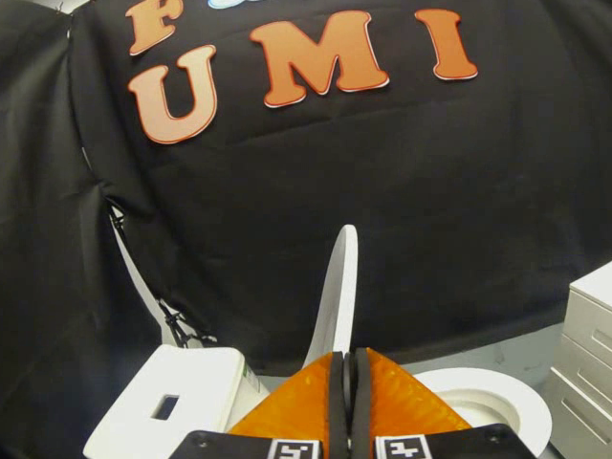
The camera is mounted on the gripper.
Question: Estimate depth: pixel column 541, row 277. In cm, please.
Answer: 105.2 cm

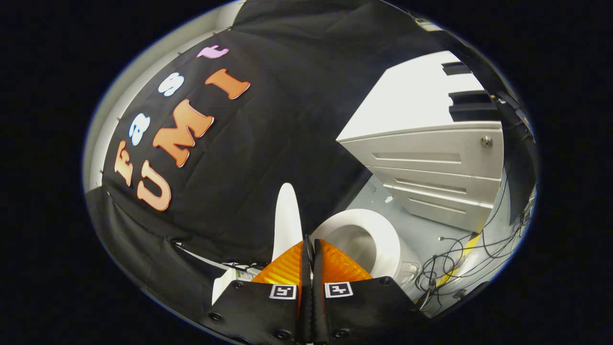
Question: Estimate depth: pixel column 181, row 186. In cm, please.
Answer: 79.1 cm

